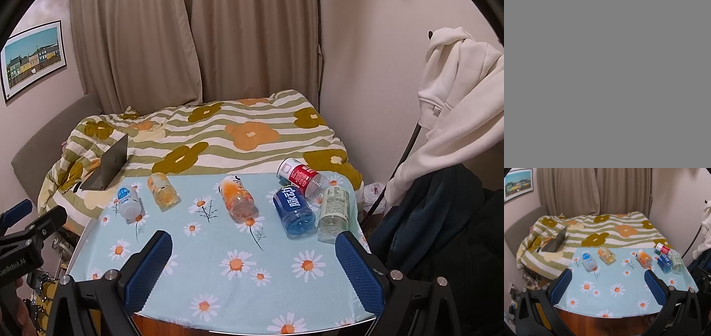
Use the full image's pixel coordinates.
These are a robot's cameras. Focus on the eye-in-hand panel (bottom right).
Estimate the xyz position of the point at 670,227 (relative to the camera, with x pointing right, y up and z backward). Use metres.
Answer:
(0.835, 0.303, -0.882)

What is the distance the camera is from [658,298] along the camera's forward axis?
0.07m

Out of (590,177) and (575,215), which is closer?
(590,177)

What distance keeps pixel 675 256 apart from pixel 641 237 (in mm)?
555

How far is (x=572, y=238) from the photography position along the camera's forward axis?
0.97m

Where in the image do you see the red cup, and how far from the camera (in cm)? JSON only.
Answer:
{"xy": [663, 249], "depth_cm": 44.0}

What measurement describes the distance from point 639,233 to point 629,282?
0.76 meters

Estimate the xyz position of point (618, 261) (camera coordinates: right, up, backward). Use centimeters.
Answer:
(5.8, -5.0, -46.3)

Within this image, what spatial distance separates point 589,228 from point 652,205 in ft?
3.88

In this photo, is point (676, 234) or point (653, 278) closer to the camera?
point (653, 278)

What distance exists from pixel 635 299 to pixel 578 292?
241 millimetres

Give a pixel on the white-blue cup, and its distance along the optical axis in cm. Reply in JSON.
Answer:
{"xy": [588, 261], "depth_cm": 39.0}

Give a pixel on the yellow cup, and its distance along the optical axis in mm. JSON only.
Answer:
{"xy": [607, 255], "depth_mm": 423}

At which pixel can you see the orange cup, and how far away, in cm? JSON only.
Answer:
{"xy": [644, 259], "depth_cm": 40.1}

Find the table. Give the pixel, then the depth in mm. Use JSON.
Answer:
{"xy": [617, 299], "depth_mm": 314}

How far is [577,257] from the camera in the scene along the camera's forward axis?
48.5cm

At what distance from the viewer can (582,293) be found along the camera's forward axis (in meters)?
0.33

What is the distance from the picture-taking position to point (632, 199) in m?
1.37

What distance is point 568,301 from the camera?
11.64 inches

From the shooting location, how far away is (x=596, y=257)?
48.7cm

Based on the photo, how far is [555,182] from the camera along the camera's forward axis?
958mm

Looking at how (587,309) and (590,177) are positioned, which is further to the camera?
(590,177)
